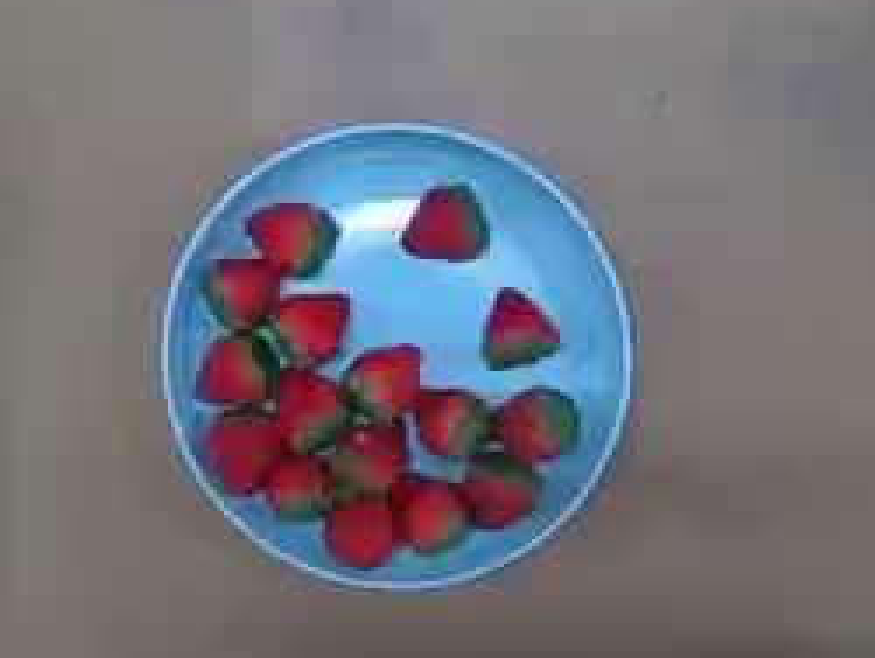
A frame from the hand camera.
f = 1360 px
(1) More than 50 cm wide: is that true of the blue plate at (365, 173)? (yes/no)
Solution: No.
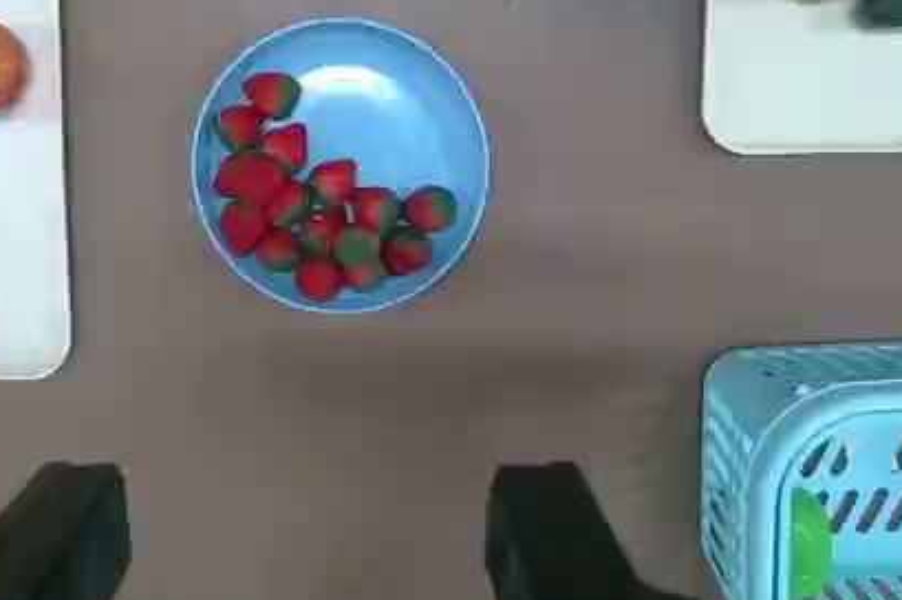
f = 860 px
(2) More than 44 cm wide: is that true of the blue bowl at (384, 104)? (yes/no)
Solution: No.
